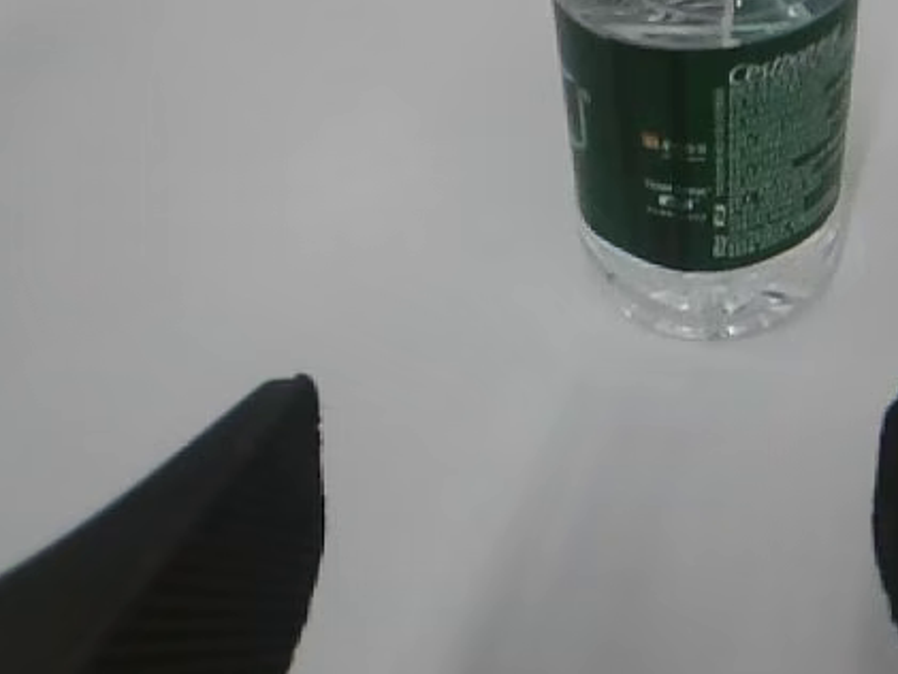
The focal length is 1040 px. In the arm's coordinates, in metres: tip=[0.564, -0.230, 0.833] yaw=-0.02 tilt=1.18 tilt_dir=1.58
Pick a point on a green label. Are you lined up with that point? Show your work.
Green label: pixel (709, 152)
Where the gripper would land if lowered straight down: (620, 668)
Gap right in the picture ≈ 0.022 m
Gap up in the picture ≈ 0.070 m
Picture right, in the arm's axes = (cos(yaw), sin(yaw)) = (cos(-0.02), sin(-0.02)) = (1.000, -0.020)
Picture up, in the arm's axes = (-sin(yaw), cos(yaw)) = (0.020, 1.000)
Move = gap right * picture right + gap up * picture up = 0.022 * (1.000, -0.020) + 0.070 * (0.020, 1.000) = (0.023, 0.070) m
New position = tip + move = (0.564, -0.230) + (0.023, 0.070) = (0.587, -0.160) m
Distance to move = sqrt(0.023^2 + 0.070^2) = 0.074 m
Lined up (within 0.02 m)? 0.074 >= 0.02, so no
